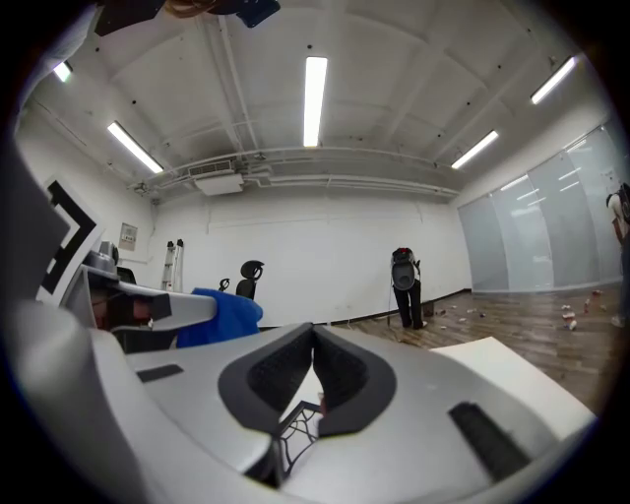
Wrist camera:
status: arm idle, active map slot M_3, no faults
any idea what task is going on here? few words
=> Unclear, no object clearly being handled
Distance from point (304, 223) to point (339, 241) in m?
=> 0.82
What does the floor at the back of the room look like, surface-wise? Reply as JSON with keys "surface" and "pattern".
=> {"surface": "floor", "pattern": "brown wood-grain planks"}
Give the range difference of point (295, 303) relative to point (381, 332). Use m.
=> 0.67
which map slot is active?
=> M_3
If I'm looking through this camera, how far away is point (330, 272) in m?
=> 2.96
Which would the camera see as farther away: the blue cloth located at (222, 315) or point (437, 301)?
=> point (437, 301)
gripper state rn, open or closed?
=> Looks closed, fingertips together
